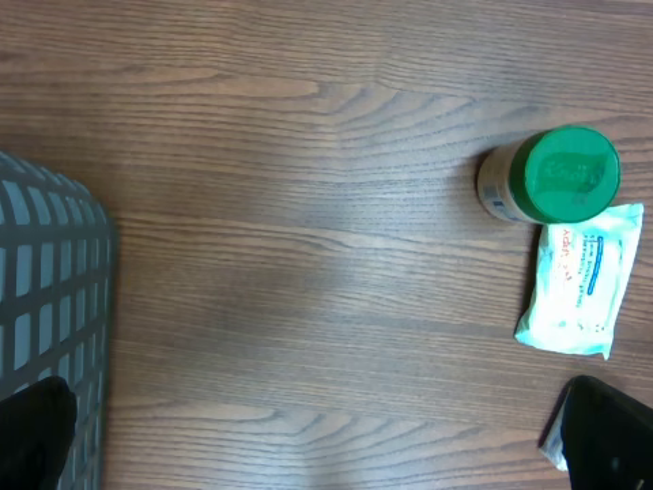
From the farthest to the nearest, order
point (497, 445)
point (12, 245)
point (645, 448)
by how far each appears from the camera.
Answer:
1. point (497, 445)
2. point (12, 245)
3. point (645, 448)

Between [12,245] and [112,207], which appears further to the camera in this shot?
[112,207]

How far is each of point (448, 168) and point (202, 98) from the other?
8.53 inches

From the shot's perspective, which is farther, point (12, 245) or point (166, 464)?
point (166, 464)

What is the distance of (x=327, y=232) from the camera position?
1.248 ft

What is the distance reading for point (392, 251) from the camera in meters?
0.384

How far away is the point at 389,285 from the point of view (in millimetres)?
386

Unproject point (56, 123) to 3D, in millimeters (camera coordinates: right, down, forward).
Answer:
(-230, -104, 363)

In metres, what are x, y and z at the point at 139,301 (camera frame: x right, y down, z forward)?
(-0.163, 0.049, 0.377)

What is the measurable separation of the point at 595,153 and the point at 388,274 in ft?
0.572

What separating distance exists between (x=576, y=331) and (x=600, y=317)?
22 mm

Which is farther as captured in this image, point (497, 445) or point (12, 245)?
point (497, 445)

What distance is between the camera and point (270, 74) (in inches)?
14.54

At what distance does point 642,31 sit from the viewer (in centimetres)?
38.2

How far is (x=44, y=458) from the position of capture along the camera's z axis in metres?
0.080

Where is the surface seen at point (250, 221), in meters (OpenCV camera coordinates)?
(-0.065, -0.020, 0.377)

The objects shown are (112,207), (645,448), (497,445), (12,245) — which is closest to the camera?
(645,448)

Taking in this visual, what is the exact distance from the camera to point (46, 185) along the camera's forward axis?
0.248 metres

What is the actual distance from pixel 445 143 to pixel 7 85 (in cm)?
37.5

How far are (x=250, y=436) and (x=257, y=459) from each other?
22mm

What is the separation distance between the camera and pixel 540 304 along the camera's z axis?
1.225 ft

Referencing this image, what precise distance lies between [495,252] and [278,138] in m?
0.211

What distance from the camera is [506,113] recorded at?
0.381 m
